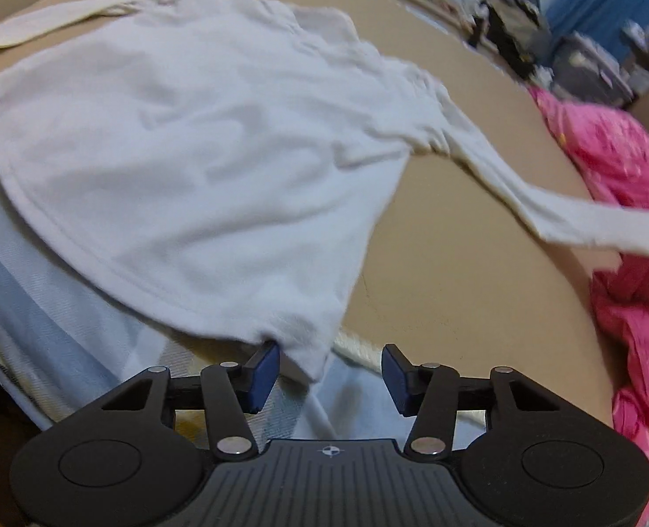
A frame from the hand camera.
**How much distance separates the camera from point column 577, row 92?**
Roughly 139.5 cm from the viewpoint.

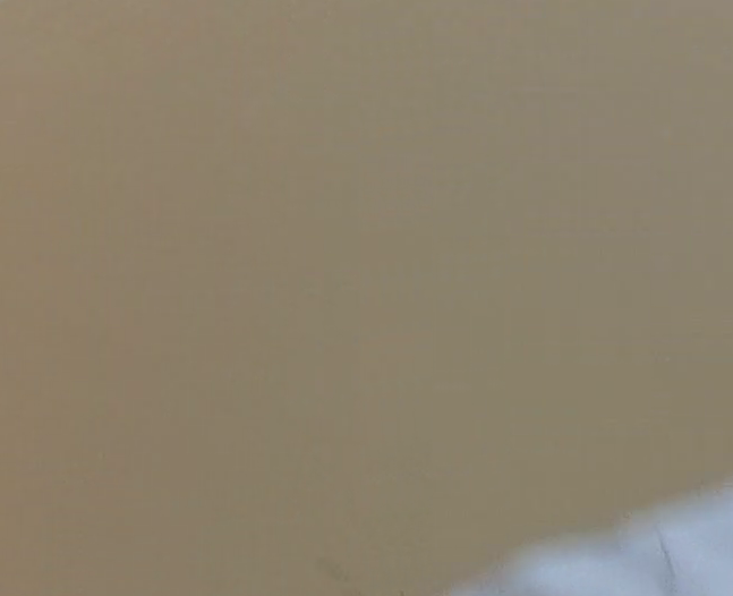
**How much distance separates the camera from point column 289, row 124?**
Roughly 41.8 cm from the viewpoint.

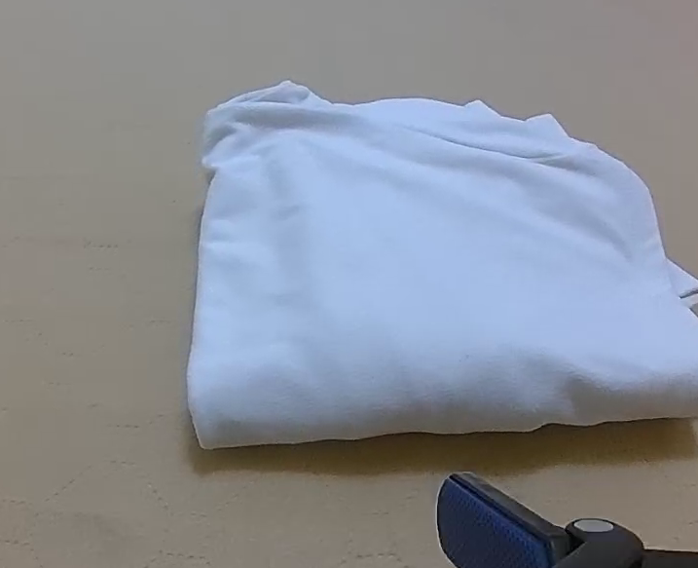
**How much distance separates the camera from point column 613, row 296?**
Roughly 38.5 cm from the viewpoint.

